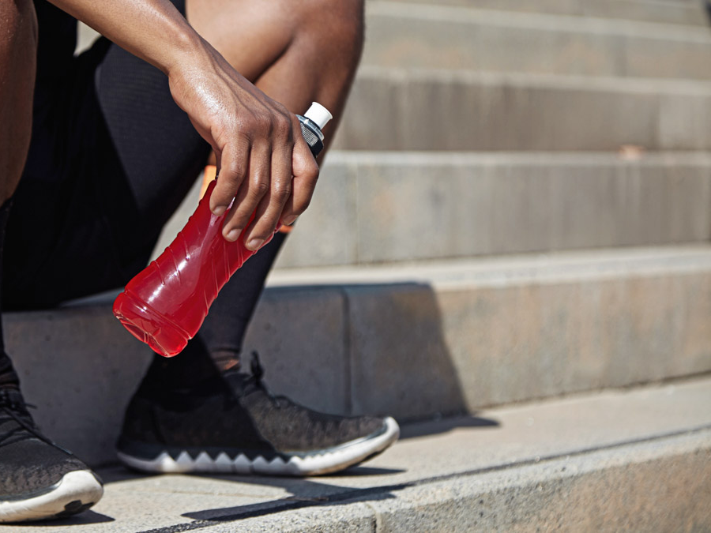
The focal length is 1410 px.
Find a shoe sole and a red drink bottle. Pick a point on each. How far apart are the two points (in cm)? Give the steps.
Shoe sole: at (269, 465), depth: about 144.3 cm
Red drink bottle: at (191, 269), depth: about 117.5 cm
Gap across the image: about 21.4 cm
Depth gap = 144.3 - 117.5 = 26.8 cm
Distance = sqrt(gap across the image^2 + depth gap^2) = sqrt(21.4^2 + 26.8^2) = 34.3 cm
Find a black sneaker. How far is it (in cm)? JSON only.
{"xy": [242, 432], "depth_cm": 144.7}
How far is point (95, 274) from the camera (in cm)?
145.6
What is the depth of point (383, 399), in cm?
180.1
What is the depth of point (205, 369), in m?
1.47
